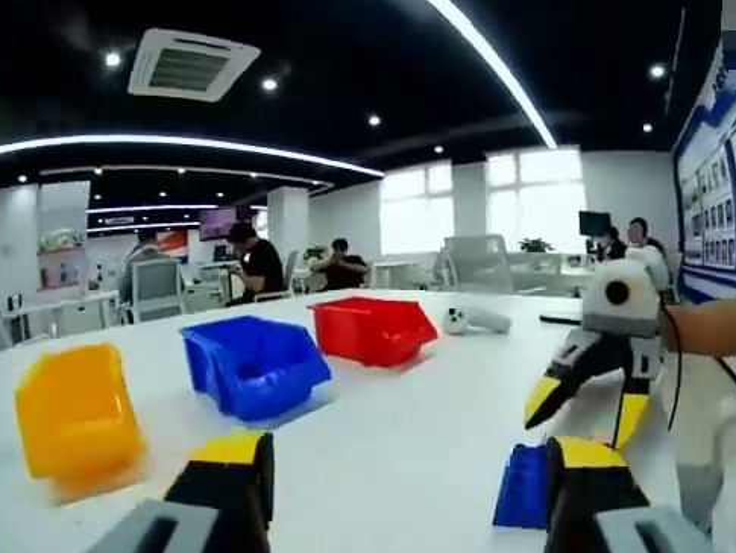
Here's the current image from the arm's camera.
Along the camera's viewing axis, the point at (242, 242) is 2.48 m out.
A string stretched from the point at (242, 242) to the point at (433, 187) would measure 3.89 m.
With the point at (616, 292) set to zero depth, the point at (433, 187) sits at 5.24 m.
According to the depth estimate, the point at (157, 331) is 0.69 m from the camera.
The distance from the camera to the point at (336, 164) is 5.12 m.
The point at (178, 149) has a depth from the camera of 3.78 m.
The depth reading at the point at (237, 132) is 3.73 m.
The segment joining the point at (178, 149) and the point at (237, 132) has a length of 1.00 m.
